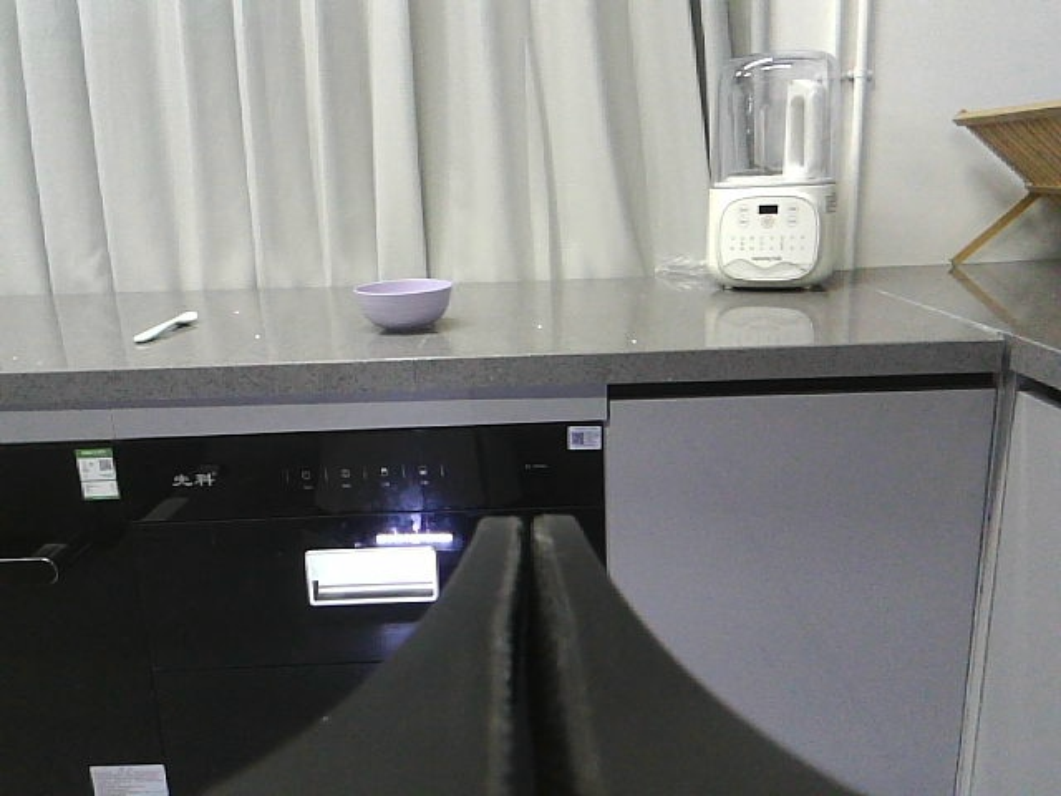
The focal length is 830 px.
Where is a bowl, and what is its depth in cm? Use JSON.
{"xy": [395, 305], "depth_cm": 106.4}
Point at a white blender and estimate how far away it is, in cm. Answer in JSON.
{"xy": [771, 206], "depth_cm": 127.5}
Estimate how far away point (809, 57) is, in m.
1.300
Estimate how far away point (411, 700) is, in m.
0.072
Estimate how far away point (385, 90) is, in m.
1.483
